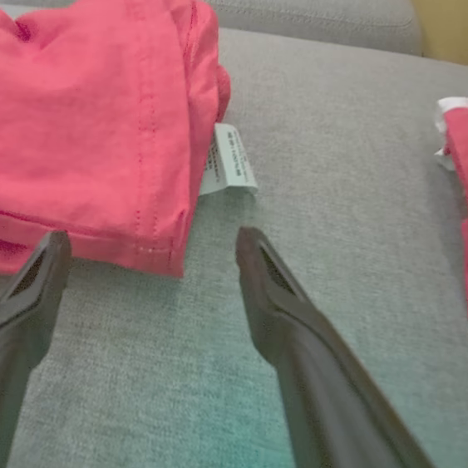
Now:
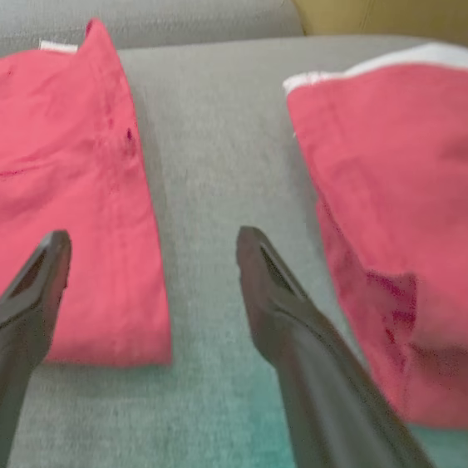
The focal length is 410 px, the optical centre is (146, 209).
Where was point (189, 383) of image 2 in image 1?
hidden
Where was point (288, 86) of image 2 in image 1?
[444, 105]
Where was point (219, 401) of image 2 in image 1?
hidden
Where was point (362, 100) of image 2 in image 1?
out of view
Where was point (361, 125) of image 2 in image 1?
out of view
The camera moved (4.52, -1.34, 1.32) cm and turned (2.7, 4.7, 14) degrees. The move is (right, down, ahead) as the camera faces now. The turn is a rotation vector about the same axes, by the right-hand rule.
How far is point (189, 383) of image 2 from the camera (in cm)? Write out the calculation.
Same point in image 1: hidden, so can't triangulate
Depth ≈ 12.3 cm
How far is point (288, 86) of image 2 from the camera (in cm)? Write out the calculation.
Same point in image 1: (444, 105)
Lens distortion: too large to triangulate
Depth ≈ 19.6 cm
